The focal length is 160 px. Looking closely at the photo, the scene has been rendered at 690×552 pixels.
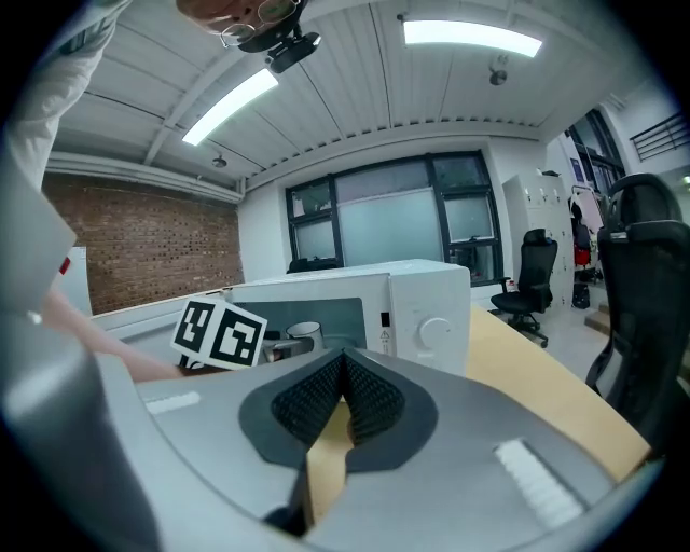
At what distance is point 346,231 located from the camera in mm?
2705

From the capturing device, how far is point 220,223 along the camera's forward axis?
8.522 ft

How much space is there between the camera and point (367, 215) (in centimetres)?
257.5

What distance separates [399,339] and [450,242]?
2.560 metres

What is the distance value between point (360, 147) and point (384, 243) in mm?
1523

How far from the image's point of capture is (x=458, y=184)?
2059 millimetres

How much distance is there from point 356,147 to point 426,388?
2.807 metres

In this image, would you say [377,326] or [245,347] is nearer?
[245,347]

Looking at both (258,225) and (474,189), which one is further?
(258,225)

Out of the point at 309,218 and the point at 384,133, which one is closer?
the point at 384,133

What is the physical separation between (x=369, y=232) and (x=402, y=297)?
251.8cm

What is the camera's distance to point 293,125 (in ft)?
5.427

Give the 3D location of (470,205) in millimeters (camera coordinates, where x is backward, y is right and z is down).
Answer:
(-2044, 1912, -1045)

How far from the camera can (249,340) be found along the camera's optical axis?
15.9 centimetres

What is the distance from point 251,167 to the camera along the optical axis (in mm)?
2380

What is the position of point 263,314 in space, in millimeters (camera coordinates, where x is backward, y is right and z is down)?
(-400, -220, 109)

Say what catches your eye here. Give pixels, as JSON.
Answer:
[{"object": "cup", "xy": [305, 332]}]

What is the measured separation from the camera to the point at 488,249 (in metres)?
2.045
